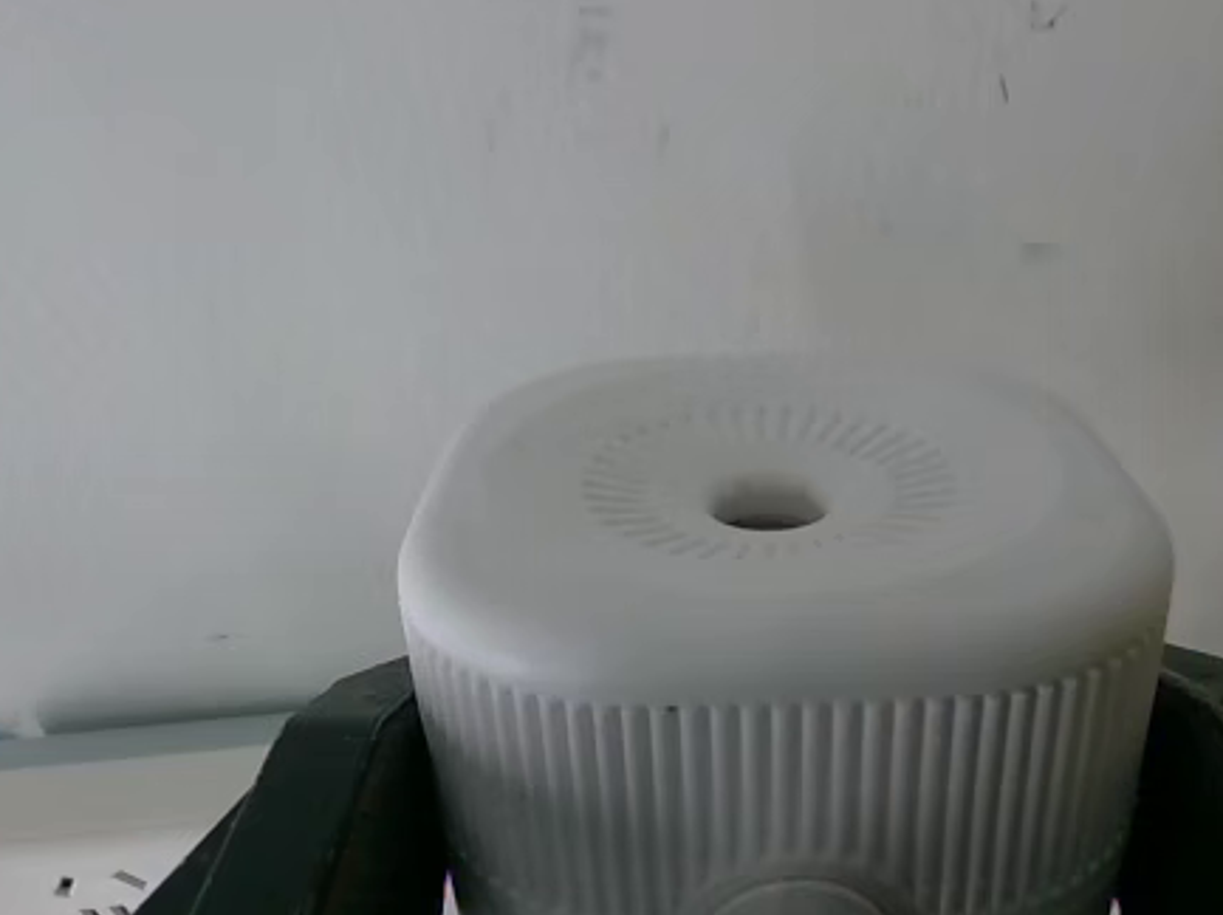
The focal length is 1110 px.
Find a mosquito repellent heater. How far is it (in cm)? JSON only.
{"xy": [783, 698], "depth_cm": 6.7}
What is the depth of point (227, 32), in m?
0.152
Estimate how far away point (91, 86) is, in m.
0.154
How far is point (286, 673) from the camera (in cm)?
22.7
